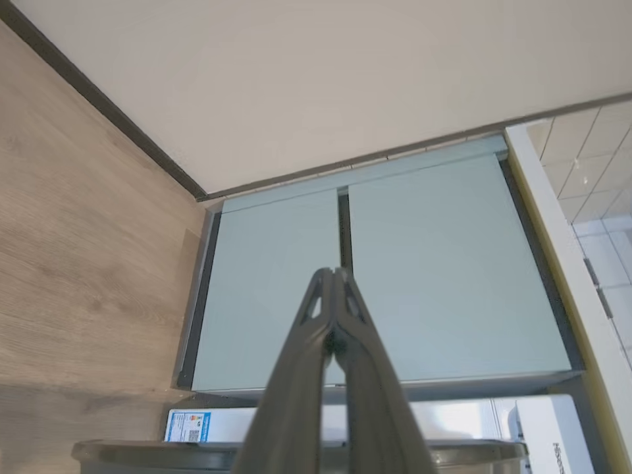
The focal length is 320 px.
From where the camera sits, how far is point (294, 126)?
0.785m

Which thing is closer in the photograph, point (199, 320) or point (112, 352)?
point (112, 352)

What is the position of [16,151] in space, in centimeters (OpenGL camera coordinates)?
(-55.0, 15.7, -59.1)

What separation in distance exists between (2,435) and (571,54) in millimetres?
1128

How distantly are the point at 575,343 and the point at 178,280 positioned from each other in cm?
88.8

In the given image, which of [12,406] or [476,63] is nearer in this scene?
[12,406]

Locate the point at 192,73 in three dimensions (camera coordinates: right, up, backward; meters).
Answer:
(-0.265, 0.351, -0.691)

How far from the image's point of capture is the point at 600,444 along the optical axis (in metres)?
0.429

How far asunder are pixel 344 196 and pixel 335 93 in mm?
249

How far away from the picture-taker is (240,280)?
32.66 inches

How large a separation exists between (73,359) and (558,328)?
0.853 metres

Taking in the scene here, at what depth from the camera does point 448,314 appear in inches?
23.10

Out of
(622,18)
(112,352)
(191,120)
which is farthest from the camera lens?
(191,120)

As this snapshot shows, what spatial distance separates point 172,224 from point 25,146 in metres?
0.374

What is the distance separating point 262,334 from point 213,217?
0.470 metres

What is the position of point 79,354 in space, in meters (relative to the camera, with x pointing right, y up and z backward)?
(-0.443, -0.221, -0.618)

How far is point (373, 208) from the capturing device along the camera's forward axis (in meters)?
0.765

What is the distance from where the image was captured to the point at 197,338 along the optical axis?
0.841 metres

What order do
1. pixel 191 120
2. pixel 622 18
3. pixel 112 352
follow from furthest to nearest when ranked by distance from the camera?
pixel 191 120 → pixel 112 352 → pixel 622 18

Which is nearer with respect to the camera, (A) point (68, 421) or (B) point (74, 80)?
(A) point (68, 421)

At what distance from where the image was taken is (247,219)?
927 millimetres

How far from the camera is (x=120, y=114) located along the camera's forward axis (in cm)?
79.4

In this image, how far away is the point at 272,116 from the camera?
764mm
